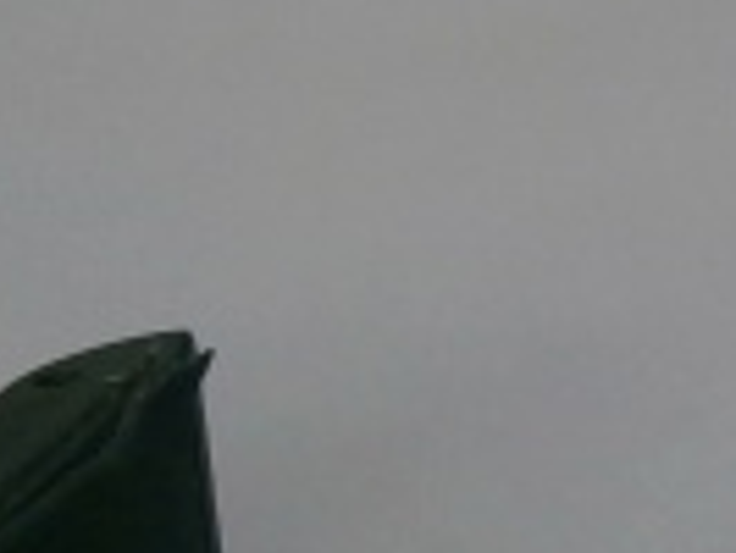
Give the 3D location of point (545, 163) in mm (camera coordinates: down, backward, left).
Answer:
(-22, -228, -34)

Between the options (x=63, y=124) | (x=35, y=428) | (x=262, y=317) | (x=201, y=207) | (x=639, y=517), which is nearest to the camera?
(x=35, y=428)

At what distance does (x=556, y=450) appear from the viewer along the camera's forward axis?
17.7cm

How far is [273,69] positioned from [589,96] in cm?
6.4

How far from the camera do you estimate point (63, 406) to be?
3.24 inches

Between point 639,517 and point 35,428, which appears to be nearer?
point 35,428

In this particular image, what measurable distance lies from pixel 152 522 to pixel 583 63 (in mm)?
188

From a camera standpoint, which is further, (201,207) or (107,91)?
(107,91)

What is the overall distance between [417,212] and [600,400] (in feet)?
0.176

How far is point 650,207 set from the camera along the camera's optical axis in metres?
0.217

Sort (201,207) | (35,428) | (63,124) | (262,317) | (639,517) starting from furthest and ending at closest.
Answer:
1. (63,124)
2. (201,207)
3. (262,317)
4. (639,517)
5. (35,428)

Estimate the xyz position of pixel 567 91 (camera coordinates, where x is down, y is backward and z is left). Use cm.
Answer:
(-3.8, -24.5, -4.1)

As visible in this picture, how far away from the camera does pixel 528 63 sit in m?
0.253

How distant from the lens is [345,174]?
0.229 m

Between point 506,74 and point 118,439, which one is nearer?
point 118,439

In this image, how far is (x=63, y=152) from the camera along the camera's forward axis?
0.237 metres

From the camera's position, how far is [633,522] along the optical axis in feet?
0.545

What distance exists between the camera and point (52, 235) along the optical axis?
220mm

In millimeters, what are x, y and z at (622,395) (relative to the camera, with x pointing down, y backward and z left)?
(19, -184, -39)

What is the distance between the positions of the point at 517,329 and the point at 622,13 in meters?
0.103

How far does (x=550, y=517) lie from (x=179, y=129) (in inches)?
4.41

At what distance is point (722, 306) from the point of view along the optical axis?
0.196 metres

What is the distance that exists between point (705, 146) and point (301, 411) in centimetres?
9.8
